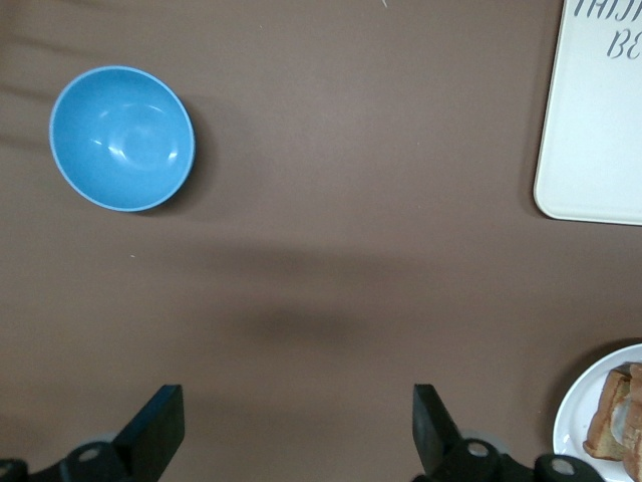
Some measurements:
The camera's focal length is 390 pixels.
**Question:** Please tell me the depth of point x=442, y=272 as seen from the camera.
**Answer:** 0.454 m.

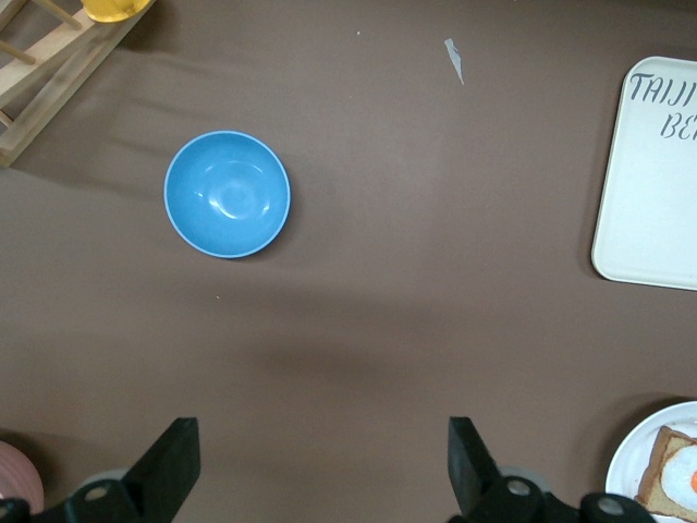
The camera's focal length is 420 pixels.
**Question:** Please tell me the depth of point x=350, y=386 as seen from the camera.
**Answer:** 0.531 m.

